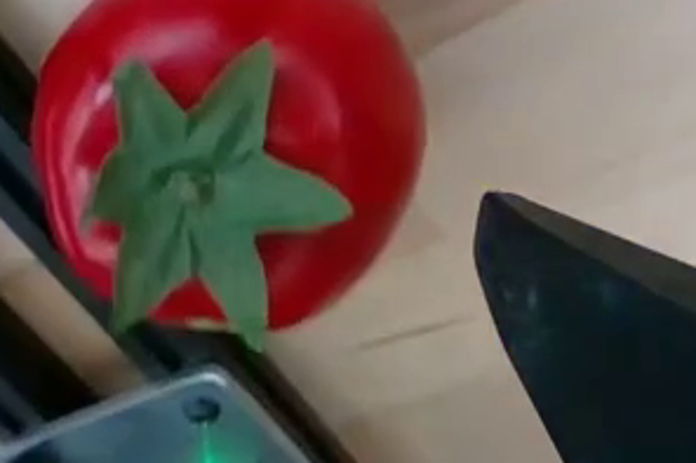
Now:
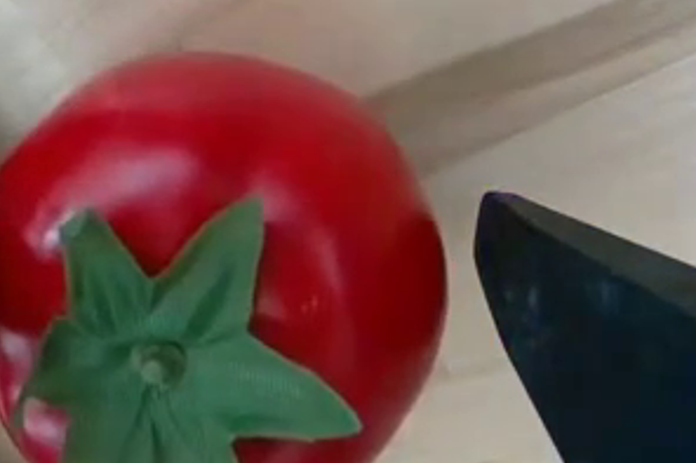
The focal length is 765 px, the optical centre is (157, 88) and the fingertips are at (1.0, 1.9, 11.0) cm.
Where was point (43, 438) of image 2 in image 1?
[98, 259]
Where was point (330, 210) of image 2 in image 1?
[329, 62]
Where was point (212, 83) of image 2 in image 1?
out of view
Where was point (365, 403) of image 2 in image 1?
[360, 208]
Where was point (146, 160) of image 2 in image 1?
[178, 27]
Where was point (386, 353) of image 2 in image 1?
[377, 182]
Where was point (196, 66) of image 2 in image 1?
out of view
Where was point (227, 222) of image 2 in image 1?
[245, 70]
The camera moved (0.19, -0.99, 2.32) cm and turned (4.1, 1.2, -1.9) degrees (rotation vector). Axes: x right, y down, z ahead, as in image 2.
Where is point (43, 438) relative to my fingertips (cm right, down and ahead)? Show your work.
In image 1: (98, 259)
Lens distortion: small
Without the rotation = (98, 259) rotated by (-4.1, -1.2, 1.9) degrees = (74, 316)
Shift in y = 316 - 438 = -122 px
Pixels from centre = 316 - 88 = 228 px
Depth = (focal length × move down - pixels from centre × move ahead) / shift = (765 × (-0.99) - 228 × 2.32) / (-122) = (-757.35 - 528.96) / (-122) = -1286.31 / (-122) = 10.5 cm
Right of the camera = (x - centre x) × depth / focal length = (43 - 157) × 10.5 / 765 = -1.6 cm
Down from the camera = (y - centre y) × depth / focal length = (438 - 88) × 10.5 / 765 = 4.8 cm
From the fingertips = (right, down, depth) - fingertips = (-1.6, 4.8, 10.5) - (1.0, 1.9, 11.0) = (-2.6, 2.9, -0.5) cm
Would the fingertips close on that exact spot? no
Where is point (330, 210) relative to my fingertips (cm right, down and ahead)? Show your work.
In image 1: (329, 62)
Lens distortion: small
Without the rotation = (329, 62) rotated by (-4.1, -1.2, 1.9) degrees = (312, 122)
Shift in y = 122 - 210 = -88 px
Pixels from centre = 122 - 88 = 34 px
Depth = (focal length × move down - pixels from centre × move ahead) / shift = (765 × (-0.99) - 34 × 2.32) / (-88) = (-757.35 - 78.88) / (-88) = -836.23 / (-88) = 9.5 cm
Right of the camera = (x - centre x) × depth / focal length = (330 - 157) × 9.5 / 765 = 2.1 cm
Down from the camera = (y - centre y) × depth / focal length = (210 - 88) × 9.5 / 765 = 1.5 cm
From the fingertips = (right, down, depth) - fingertips = (2.1, 1.5, 9.5) - (1.0, 1.9, 11.0) = (1.1, -0.4, -1.5) cm
Would the fingertips close on that exact spot? yes
